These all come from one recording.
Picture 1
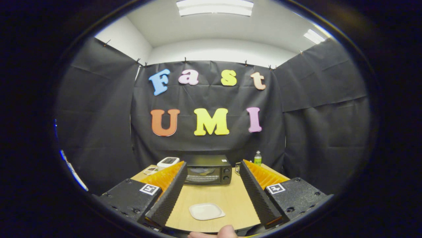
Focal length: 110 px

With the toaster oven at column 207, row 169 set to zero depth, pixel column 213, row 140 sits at 450 mm.
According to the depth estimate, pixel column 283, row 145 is 1045 mm from the camera.
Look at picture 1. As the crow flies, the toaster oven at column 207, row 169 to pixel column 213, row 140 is 464 mm.
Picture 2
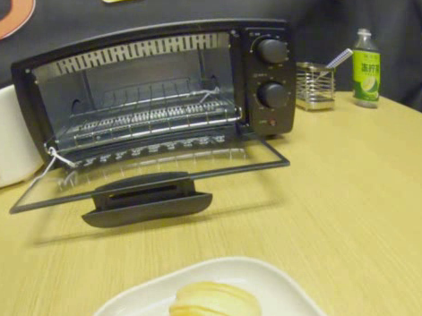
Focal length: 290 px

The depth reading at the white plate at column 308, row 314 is 138 mm.
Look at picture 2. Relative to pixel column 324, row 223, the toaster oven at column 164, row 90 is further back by 304 mm.
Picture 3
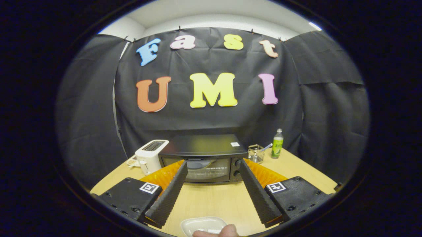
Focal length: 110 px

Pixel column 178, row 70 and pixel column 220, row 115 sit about 536 mm from each other.
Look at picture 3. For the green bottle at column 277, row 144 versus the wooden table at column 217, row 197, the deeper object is the green bottle.
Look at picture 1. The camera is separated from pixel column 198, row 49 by 1283 mm.
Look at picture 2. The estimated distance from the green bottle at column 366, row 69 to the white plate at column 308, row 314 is 542 mm.
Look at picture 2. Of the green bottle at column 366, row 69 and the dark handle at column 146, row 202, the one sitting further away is the green bottle.
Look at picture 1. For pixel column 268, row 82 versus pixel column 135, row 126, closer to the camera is pixel column 135, row 126.
